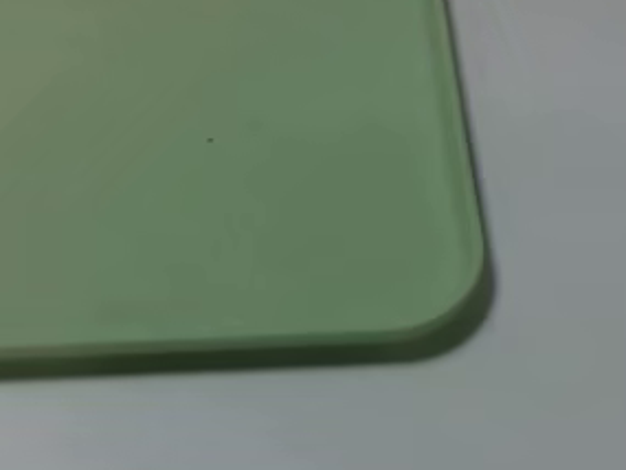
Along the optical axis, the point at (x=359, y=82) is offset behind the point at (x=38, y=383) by 6.5 cm.
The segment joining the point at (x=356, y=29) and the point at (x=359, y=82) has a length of 2.4 cm.
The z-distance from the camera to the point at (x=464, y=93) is 44.9 cm.
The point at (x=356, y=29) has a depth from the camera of 46.3 cm.
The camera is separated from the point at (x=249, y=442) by 37.3 cm.
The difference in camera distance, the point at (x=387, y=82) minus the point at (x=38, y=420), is 7.2 cm.
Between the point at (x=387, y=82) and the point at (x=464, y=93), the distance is 2.6 cm.
